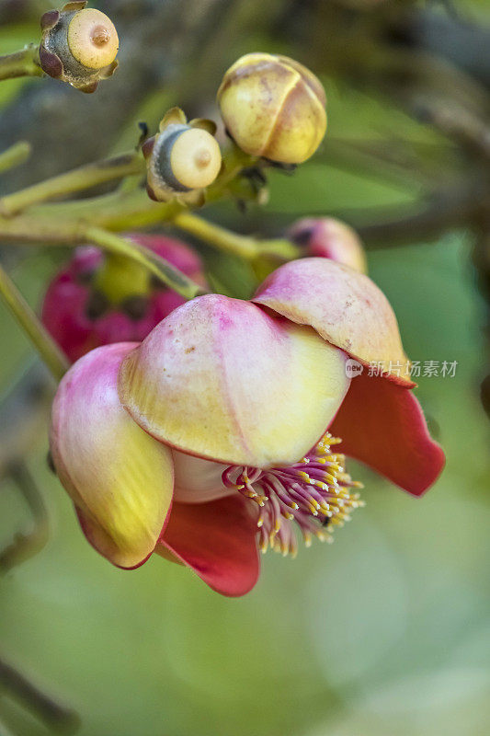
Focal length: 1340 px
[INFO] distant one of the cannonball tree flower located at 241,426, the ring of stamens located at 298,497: The ring of stamens.
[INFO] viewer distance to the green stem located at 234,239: 0.37 metres.
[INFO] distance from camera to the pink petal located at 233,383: 0.28 metres.
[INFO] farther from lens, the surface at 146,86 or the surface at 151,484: The surface at 146,86.
